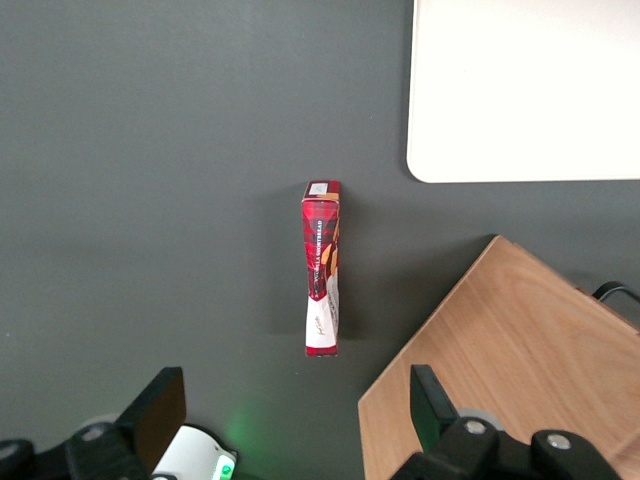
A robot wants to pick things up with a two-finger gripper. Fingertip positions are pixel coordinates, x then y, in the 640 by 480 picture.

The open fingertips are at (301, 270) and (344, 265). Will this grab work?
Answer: Yes

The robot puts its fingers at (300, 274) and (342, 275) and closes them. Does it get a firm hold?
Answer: Yes

